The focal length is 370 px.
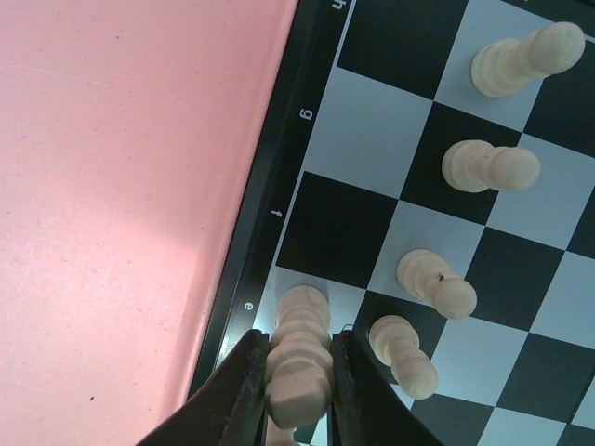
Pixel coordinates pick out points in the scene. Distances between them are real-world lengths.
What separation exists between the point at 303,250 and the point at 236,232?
0.072 feet

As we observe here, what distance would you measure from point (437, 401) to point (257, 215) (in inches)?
3.75

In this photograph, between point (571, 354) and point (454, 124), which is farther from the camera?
point (571, 354)

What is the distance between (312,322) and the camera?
0.092 metres

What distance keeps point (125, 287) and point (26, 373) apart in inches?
1.98

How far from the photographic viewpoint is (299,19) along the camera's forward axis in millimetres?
103

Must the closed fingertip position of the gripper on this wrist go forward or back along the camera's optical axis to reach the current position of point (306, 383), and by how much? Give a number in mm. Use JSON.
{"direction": "back", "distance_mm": 25}

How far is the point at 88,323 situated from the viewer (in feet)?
0.427

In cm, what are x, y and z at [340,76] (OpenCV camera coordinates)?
(1.3, -4.3, 10.7)

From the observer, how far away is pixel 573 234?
123 millimetres

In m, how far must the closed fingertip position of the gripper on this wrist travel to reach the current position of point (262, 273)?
0.031

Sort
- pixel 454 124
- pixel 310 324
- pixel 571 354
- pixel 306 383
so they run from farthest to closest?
pixel 571 354 > pixel 454 124 > pixel 310 324 > pixel 306 383

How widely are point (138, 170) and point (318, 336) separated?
0.263ft

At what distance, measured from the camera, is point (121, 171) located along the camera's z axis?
4.74 inches

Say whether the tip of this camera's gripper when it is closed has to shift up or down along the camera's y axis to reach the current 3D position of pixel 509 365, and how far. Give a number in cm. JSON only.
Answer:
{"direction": "down", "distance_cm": 1.9}

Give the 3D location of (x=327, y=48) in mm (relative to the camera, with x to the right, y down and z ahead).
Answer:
(9, -50, 105)

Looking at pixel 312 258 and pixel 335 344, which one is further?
pixel 312 258

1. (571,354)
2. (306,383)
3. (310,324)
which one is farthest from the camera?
(571,354)

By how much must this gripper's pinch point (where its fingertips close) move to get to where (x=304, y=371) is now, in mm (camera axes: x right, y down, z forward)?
(0, -4, -22)

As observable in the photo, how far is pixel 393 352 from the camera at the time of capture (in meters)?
0.111

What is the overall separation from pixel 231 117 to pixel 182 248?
0.157 feet

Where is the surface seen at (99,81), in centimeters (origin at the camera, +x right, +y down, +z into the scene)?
(-6.3, -4.5, 11.4)

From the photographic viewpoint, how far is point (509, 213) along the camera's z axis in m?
0.120

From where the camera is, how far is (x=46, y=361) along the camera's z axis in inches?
5.19

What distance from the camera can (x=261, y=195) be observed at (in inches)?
4.43

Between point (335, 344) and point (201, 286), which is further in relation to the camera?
point (201, 286)

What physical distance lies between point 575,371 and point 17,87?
8.52 inches
